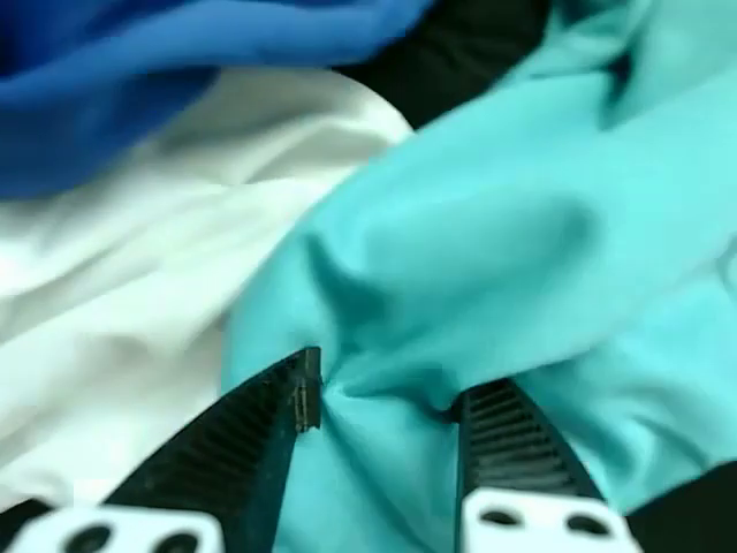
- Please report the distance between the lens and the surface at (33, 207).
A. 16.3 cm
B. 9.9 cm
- A. 16.3 cm
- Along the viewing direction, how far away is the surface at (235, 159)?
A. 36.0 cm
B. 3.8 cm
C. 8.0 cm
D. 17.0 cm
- D. 17.0 cm
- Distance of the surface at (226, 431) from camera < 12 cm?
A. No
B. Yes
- B. Yes
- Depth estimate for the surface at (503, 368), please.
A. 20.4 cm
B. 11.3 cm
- B. 11.3 cm
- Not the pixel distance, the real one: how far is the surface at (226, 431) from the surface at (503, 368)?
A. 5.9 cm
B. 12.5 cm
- A. 5.9 cm
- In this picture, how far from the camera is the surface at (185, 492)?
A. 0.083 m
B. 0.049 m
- A. 0.083 m
